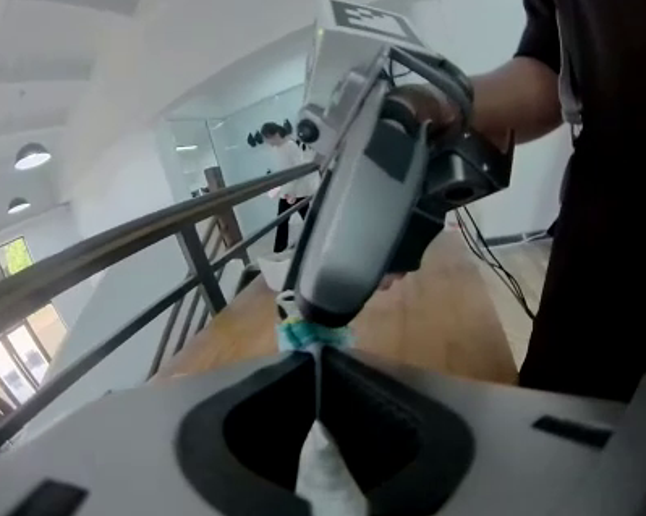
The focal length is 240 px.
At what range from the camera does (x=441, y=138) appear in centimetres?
12.6

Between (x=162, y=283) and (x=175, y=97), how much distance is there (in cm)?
206.2

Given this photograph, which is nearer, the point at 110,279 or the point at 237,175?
the point at 110,279

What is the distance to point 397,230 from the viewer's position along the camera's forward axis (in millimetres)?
90

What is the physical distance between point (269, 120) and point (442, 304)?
439.7 cm

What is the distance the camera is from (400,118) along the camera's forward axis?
10.6 centimetres

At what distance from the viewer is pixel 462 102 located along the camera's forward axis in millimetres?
102

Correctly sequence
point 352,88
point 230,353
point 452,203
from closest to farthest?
point 352,88 → point 452,203 → point 230,353

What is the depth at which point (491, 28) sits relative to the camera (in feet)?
3.956

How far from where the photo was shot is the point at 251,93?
11.371 ft

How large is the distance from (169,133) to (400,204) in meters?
4.154

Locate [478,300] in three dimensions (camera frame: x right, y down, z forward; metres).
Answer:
(0.278, 0.081, 0.400)

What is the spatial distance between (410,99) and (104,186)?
522.0cm

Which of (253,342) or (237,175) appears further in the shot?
(237,175)

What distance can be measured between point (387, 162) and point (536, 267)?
233.6 centimetres

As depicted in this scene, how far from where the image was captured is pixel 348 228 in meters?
0.087

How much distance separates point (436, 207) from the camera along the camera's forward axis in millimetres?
156

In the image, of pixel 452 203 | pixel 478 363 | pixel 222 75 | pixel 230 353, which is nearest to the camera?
pixel 452 203

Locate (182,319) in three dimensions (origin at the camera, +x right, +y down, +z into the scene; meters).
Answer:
(-1.303, 0.601, 2.072)

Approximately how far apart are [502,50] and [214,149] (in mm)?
4397

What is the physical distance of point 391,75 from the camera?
102 millimetres

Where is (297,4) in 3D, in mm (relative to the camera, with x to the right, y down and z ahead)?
(-201, -2124, 1398)

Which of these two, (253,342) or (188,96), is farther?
(188,96)
